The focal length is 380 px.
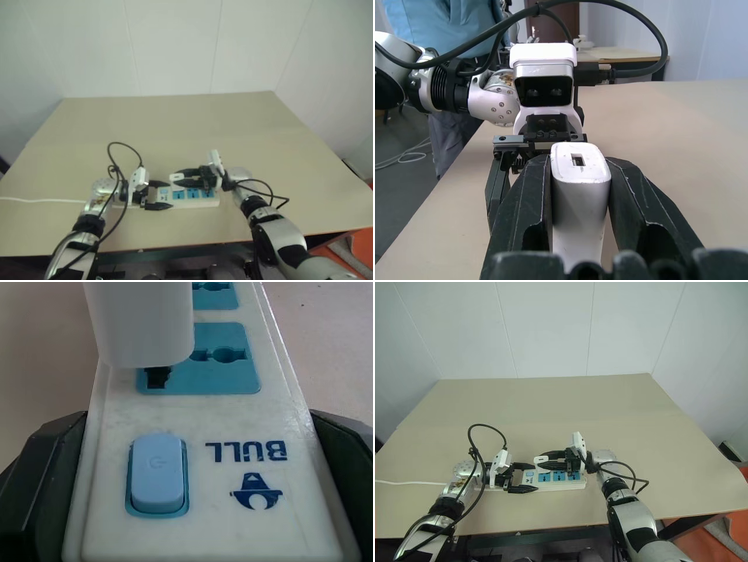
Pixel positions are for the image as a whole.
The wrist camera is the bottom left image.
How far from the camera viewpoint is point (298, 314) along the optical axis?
0.19 meters

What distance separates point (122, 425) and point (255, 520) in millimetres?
36

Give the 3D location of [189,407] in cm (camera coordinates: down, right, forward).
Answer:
(-0.4, 0.1, 9.5)

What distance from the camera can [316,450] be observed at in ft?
0.28

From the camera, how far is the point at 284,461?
8.4 centimetres

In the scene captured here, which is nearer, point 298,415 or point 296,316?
point 298,415

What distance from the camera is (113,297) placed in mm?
70

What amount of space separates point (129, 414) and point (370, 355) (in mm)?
127

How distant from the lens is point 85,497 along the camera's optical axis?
7.7 cm

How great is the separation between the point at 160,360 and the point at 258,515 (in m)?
0.04

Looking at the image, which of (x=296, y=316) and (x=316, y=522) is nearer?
(x=316, y=522)

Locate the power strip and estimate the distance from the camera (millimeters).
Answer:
[217,450], 85 millimeters

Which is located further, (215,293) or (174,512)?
(215,293)

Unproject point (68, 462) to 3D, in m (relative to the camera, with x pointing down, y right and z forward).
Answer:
(0.008, -0.024, 0.077)

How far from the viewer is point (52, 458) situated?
0.07 m

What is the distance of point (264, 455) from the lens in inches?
3.35

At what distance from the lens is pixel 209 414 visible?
9.3 centimetres
